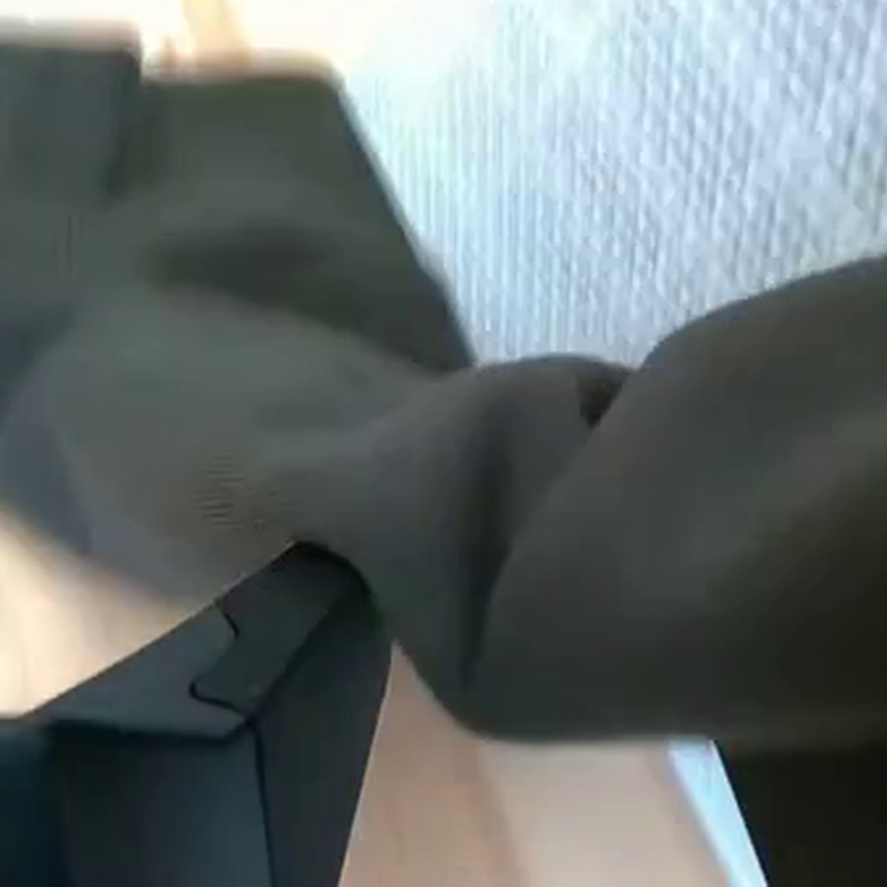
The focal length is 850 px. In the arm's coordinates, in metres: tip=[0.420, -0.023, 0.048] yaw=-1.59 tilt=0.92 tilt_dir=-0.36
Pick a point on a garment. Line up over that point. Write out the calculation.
Garment: pixel (510, 560)
Where the gripper would land: (537, 562)
Offset right in the picture ≈ -0.013 m
Offset up in the picture ≈ -0.006 m
Picture right, in the arm's axes = (cos(yaw), sin(yaw)) = (cos(-1.59), sin(-1.59)) = (-0.019, -1.000)
Picture up, in the arm's axes = (-sin(yaw), cos(yaw)) = (1.000, -0.019)
Move = offset right × picture right + offset up × picture up = -0.013 × (-0.019, -1.000) + (-0.006) × (1.000, -0.019) = (-0.006, 0.013) m
Target = tip + move = (0.420, -0.023) + (-0.006, 0.013) = (0.414, -0.010) m
Length of the move = √((-0.006)² + 0.013²) = 0.014 m
Lined up to begin with (within 0.02 m)? 0.014 < 0.02, so yes
